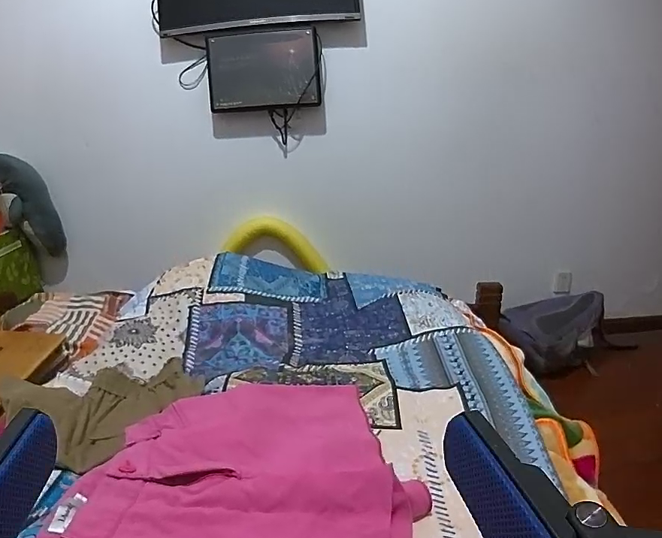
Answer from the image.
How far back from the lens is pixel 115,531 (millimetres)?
About 306 millimetres.
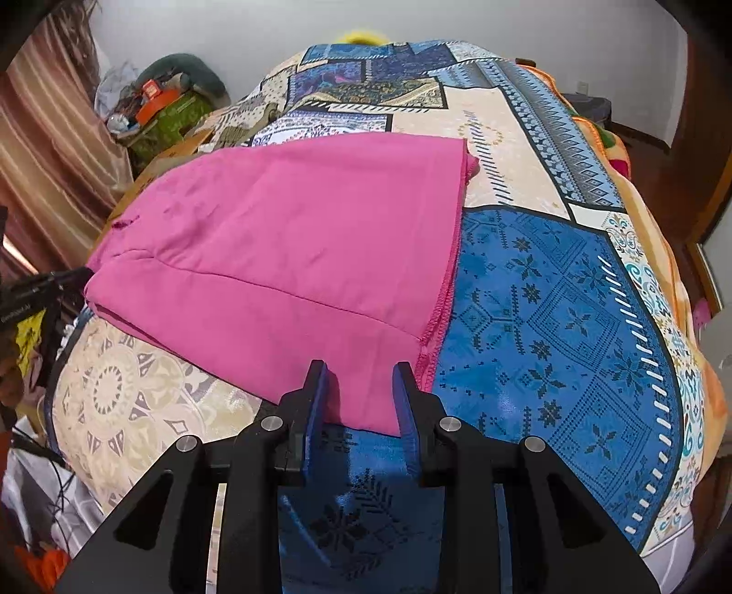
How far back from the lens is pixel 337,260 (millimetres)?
About 150 millimetres.
